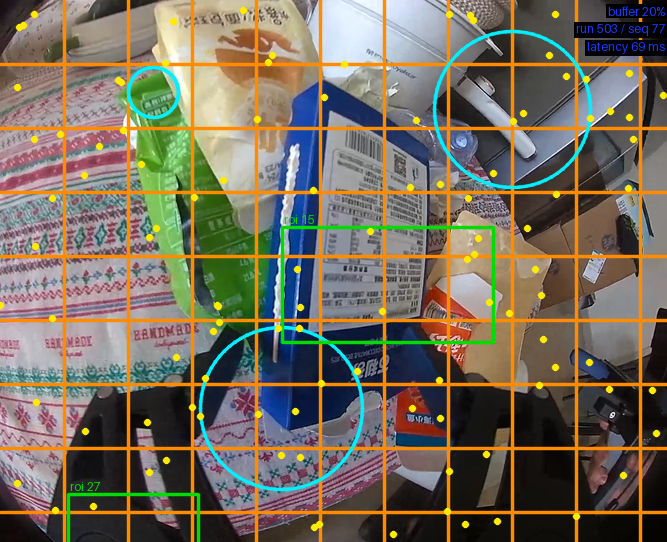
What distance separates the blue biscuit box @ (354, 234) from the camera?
10.8 cm.
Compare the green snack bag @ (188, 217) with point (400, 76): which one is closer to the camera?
The green snack bag @ (188, 217).
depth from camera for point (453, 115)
48.1 cm.
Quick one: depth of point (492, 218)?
30.8 cm.
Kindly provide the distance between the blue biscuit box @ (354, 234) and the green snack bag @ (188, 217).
7.1 cm.
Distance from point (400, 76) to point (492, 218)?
23.2 cm.
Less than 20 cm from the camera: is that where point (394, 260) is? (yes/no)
Yes.
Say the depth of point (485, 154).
43.1 cm.
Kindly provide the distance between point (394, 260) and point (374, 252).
1.6 cm.
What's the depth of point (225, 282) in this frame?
10.1 cm.
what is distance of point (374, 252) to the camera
11.5 cm.
